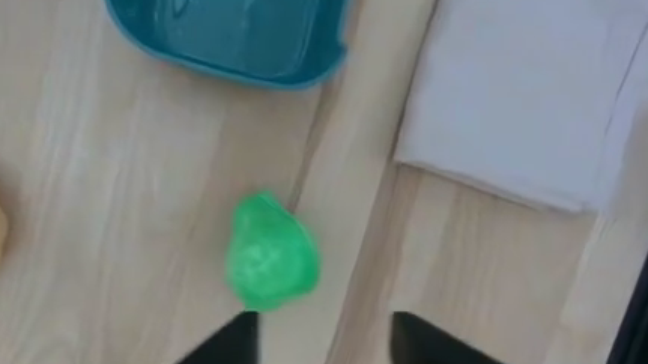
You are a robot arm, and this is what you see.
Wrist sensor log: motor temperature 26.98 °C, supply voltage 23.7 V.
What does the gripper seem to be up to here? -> It seems to be moving in to pick up the green object on the table.
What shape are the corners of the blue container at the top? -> Rounded
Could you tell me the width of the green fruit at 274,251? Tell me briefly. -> Around 0.045 meters, I'd say.
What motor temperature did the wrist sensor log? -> The motor temperature was 26.98 °C.
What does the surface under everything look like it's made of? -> It looks like light-coloured wood, or something with a wood-grain finish.
